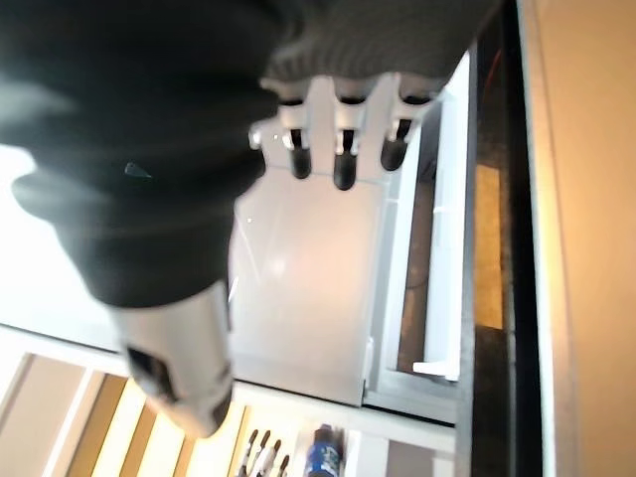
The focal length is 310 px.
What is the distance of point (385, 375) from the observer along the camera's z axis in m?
0.555

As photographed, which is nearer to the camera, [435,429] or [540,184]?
[540,184]

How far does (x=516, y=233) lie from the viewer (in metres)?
0.210

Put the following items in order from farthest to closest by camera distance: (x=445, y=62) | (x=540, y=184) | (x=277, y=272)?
(x=277, y=272) → (x=540, y=184) → (x=445, y=62)

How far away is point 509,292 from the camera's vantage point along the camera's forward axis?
19.8cm

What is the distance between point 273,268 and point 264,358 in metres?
0.157

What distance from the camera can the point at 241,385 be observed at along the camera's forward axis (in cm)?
49.8

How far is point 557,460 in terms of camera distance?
0.148 metres

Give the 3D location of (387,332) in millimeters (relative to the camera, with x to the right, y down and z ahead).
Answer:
(153, 149, 580)

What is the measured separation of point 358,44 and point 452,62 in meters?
0.027

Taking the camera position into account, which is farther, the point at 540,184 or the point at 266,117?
the point at 540,184

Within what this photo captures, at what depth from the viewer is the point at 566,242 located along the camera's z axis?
7.37 inches

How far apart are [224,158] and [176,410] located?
7.0cm

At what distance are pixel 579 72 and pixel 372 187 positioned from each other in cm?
40.6

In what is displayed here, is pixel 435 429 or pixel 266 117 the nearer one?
pixel 266 117

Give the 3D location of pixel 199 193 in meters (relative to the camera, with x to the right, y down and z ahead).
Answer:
(-0.020, -0.011, 0.061)

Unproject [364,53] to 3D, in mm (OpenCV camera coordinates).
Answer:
(14, -47, 74)

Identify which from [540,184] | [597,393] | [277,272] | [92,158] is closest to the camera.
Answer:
[92,158]

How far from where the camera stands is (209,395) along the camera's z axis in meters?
0.088

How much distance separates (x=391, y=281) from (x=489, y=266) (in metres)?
0.399

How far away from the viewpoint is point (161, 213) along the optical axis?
59 millimetres

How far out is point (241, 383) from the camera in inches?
20.04

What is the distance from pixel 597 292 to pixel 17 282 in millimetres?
809
